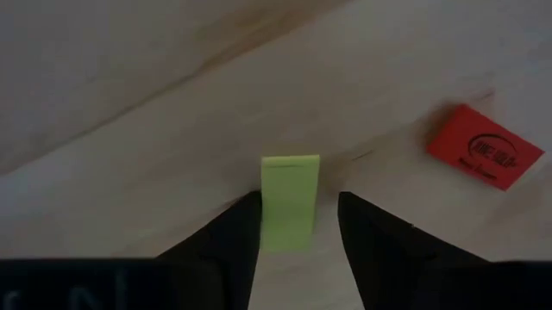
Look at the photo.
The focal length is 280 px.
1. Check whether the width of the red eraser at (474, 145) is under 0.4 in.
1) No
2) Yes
1
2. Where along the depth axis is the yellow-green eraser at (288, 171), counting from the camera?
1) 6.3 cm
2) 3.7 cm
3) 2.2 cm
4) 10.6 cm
4
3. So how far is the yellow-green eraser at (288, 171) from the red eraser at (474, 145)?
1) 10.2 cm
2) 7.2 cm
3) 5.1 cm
2
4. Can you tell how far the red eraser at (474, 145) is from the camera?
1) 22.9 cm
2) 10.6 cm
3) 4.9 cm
2
